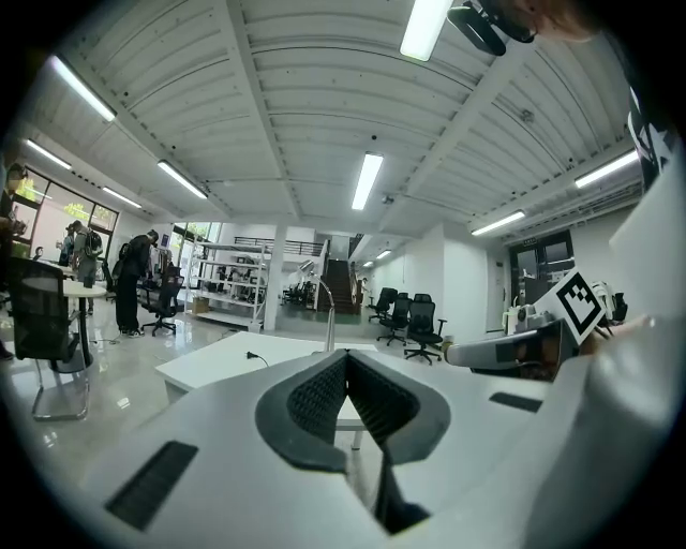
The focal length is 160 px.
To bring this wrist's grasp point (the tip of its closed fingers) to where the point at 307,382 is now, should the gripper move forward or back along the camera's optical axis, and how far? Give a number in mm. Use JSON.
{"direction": "back", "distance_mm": 40}

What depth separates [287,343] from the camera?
788 mm

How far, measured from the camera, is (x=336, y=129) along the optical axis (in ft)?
4.849

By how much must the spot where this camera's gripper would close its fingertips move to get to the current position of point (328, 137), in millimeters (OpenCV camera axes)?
(-196, -1682, 1496)

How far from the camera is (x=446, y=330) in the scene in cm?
285.1

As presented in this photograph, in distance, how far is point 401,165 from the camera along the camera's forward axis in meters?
1.946

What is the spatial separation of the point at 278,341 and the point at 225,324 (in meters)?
3.166

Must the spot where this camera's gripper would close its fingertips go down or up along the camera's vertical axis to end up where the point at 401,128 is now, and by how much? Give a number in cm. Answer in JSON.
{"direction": "up", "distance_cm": 164.4}

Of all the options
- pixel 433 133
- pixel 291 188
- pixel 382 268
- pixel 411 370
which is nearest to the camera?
pixel 411 370

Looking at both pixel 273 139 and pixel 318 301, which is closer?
pixel 273 139

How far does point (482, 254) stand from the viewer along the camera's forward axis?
3.168 metres

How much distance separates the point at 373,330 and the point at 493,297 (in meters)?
3.076

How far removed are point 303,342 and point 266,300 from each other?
9.619ft

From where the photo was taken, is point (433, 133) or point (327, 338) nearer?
point (327, 338)

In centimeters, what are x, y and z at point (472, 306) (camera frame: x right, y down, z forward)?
(281.3, 73.0, 297.8)

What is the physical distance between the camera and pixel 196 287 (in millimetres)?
3252

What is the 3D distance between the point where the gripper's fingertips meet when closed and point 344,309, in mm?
5099

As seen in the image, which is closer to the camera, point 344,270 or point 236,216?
point 236,216

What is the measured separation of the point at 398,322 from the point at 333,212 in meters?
2.840

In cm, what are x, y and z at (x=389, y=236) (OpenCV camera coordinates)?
(115.8, -93.4, 398.0)

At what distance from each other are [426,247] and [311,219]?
2857mm

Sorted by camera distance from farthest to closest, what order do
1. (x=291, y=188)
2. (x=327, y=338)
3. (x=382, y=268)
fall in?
(x=382, y=268)
(x=291, y=188)
(x=327, y=338)

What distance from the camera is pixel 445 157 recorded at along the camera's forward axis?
145.6 cm

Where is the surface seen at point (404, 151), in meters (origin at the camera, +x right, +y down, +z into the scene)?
(0.764, -1.536, 1.692)

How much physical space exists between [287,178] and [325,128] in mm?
1096

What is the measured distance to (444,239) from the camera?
3.098 meters

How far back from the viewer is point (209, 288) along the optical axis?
11.027 ft
